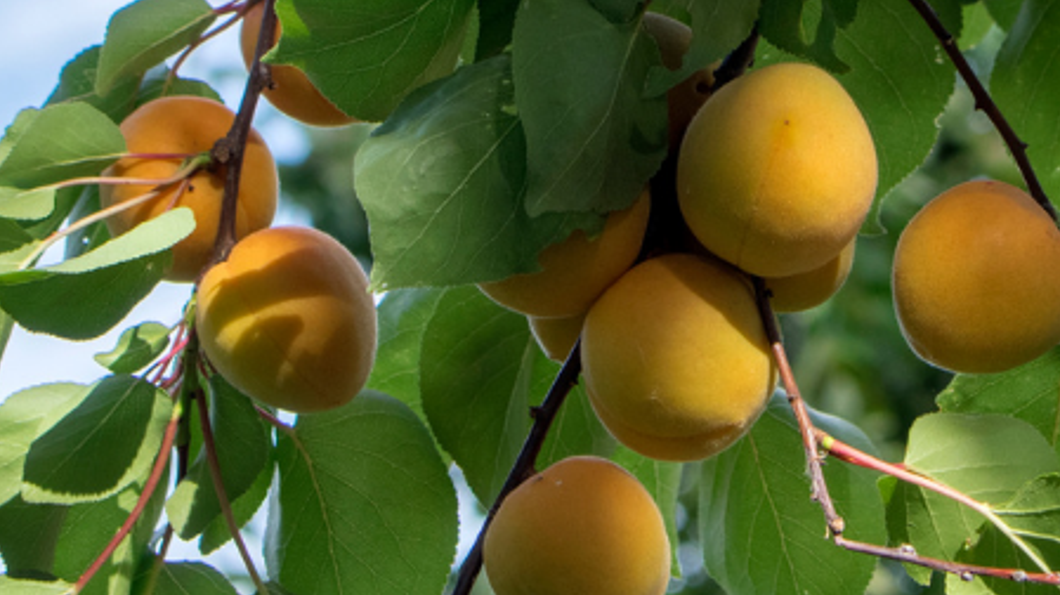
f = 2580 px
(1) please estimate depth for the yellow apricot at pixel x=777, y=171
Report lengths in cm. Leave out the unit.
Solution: 50.6
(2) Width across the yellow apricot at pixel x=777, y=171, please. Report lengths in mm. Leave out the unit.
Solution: 42
